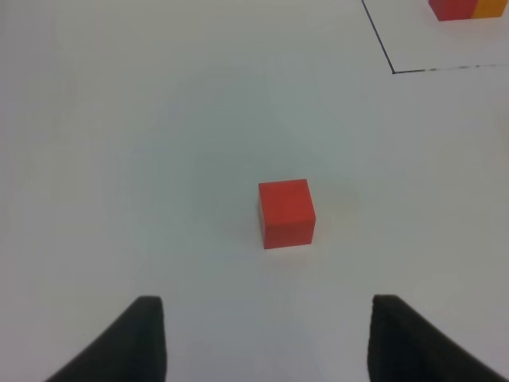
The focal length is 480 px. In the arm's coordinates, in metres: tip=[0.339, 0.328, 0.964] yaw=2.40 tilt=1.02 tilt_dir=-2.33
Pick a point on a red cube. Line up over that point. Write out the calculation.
Red cube: at (286, 212)
Where the gripper would land: below the picture
Error right in the picture ≈ 0.023 m
Error up in the picture ≈ 0.145 m
Picture right, in the arm's axes = (cos(yaw), sin(yaw)) = (cos(2.40), sin(2.40)) = (-0.737, 0.675)
Picture up, in the arm's axes = (-sin(yaw), cos(yaw)) = (-0.675, -0.737)
Move = error right × picture right + error up × picture up = 0.023 × (-0.737, 0.675) + 0.145 × (-0.675, -0.737) = (-0.115, -0.091) m
Target = tip + move = (0.339, 0.328) + (-0.115, -0.091) = (0.224, 0.237) m
Length of the move = √((-0.115)² + (-0.091)²) = 0.147 m
Already lined up (within 0.02 m)? 0.147 ≥ 0.02, so no
